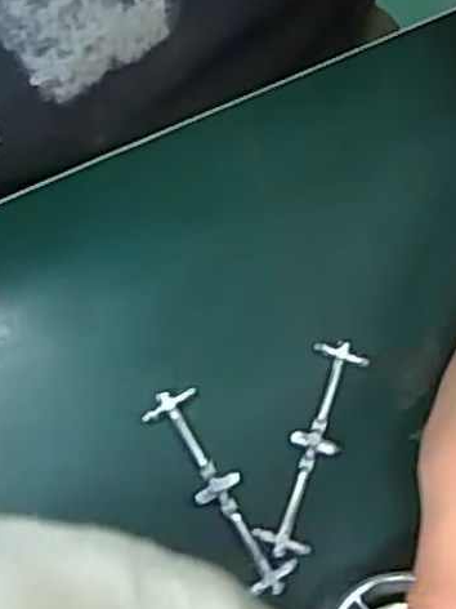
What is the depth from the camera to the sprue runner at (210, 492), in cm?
26.8
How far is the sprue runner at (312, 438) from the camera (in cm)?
27.4
